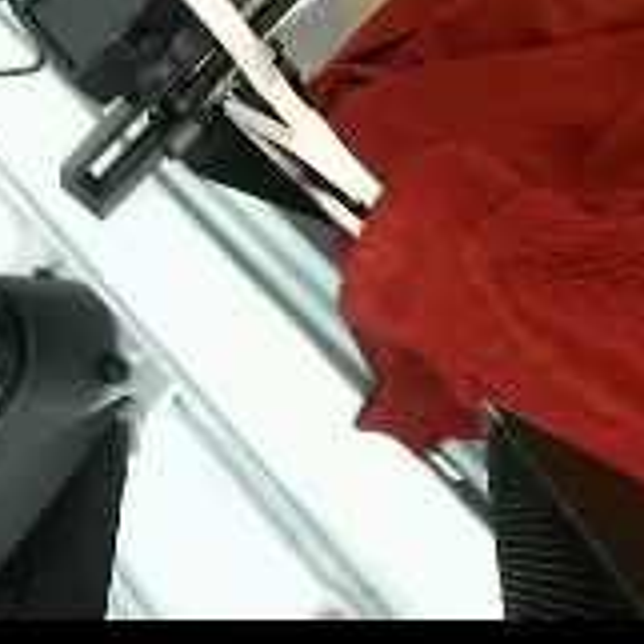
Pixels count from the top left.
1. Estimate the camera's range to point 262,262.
About 57.7 centimeters.
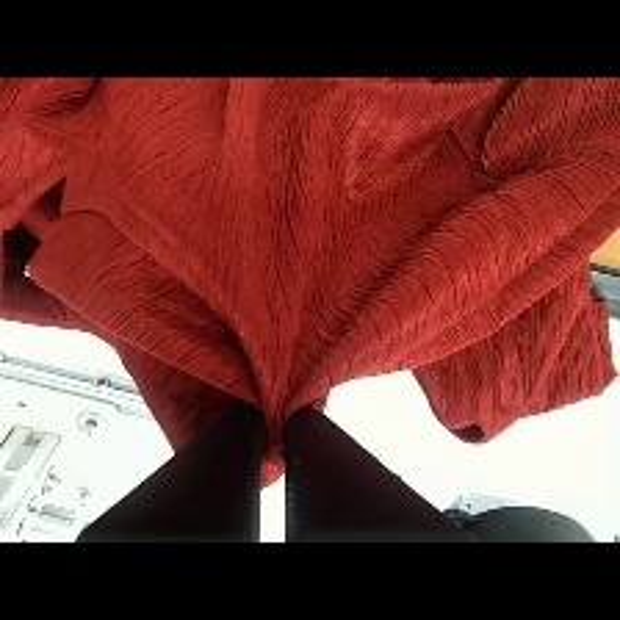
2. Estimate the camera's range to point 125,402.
About 40.9 centimeters.
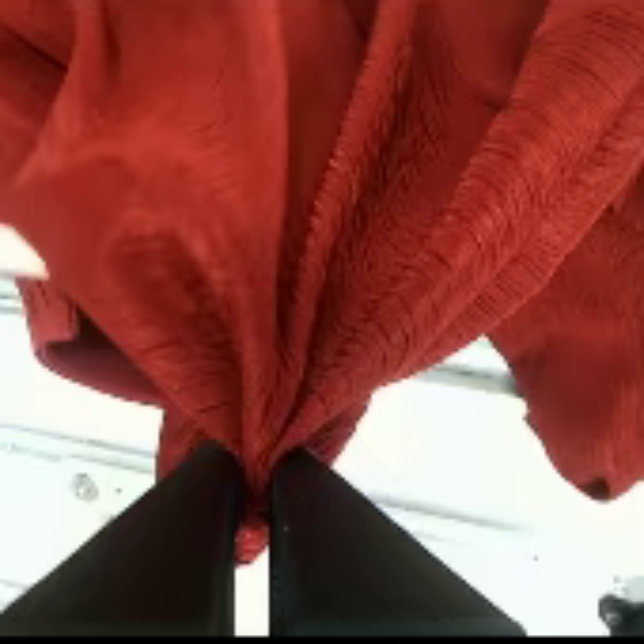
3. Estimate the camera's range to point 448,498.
About 48.0 centimeters.
